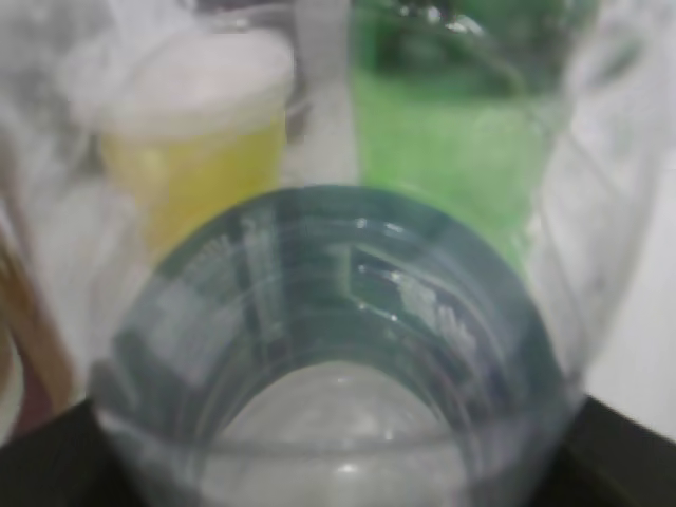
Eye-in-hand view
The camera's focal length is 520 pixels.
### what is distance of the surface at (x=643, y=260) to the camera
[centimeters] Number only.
18.1

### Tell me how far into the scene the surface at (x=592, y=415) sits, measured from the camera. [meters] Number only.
0.073

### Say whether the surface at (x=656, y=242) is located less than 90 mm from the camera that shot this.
no

